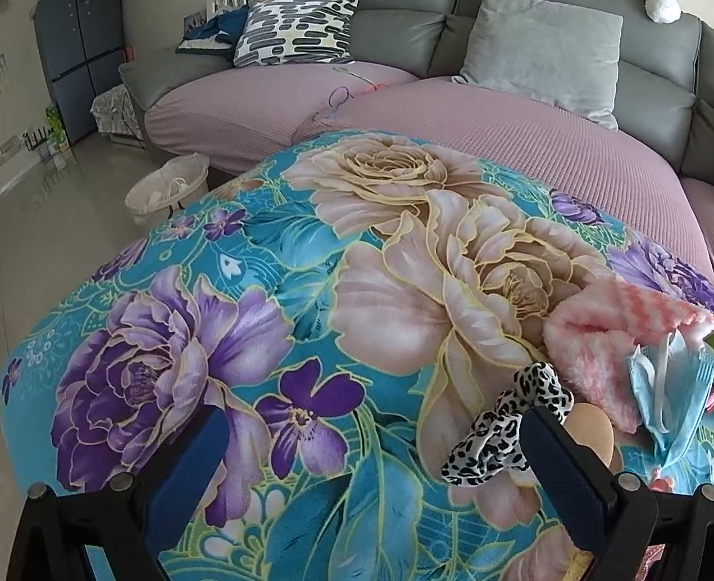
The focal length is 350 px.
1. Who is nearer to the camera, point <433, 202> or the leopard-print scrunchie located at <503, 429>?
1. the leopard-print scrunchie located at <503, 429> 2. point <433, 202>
1
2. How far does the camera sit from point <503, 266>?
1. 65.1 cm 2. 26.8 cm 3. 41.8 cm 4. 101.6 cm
2
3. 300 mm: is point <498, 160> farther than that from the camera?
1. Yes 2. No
1
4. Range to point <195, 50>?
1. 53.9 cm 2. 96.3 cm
2
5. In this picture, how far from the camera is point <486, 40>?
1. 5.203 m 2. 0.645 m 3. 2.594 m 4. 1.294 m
2
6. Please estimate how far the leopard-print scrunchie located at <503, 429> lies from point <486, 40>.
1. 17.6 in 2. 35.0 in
2
